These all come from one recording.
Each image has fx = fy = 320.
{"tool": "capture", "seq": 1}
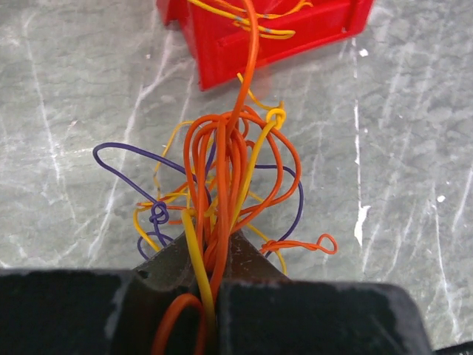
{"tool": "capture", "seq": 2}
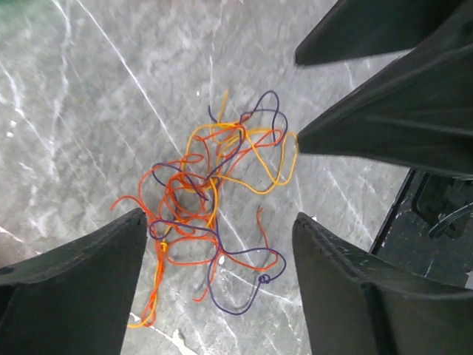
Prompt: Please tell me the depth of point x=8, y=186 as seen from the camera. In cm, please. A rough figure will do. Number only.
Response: 28

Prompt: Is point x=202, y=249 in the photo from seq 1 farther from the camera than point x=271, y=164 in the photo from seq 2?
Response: nope

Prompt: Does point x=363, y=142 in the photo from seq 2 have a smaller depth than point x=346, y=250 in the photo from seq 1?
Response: yep

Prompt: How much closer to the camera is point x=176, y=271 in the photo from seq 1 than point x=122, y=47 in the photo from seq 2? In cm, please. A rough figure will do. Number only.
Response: 25

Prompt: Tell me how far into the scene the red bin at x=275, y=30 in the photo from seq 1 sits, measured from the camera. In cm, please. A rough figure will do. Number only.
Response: 18

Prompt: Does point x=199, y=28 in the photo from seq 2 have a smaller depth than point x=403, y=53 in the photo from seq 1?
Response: nope

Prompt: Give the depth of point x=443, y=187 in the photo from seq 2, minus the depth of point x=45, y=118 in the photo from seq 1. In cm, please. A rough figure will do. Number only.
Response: 19

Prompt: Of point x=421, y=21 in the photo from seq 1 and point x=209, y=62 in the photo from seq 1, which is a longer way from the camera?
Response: point x=421, y=21 in the photo from seq 1

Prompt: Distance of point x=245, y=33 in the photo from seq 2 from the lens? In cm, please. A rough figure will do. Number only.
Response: 36

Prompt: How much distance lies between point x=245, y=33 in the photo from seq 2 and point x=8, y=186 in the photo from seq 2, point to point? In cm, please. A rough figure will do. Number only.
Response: 28

